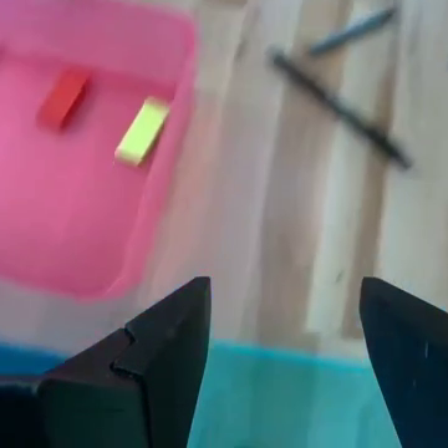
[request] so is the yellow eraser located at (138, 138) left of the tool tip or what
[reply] Yes.
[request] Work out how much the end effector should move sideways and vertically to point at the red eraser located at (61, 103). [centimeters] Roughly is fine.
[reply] You'd go 16 cm to the left and 4 cm up.
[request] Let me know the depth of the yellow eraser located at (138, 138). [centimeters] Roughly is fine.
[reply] Depth: 30 cm.
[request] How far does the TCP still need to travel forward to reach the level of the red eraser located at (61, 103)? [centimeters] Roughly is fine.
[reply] 22 cm or so.
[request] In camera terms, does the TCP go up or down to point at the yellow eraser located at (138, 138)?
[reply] Shift up.
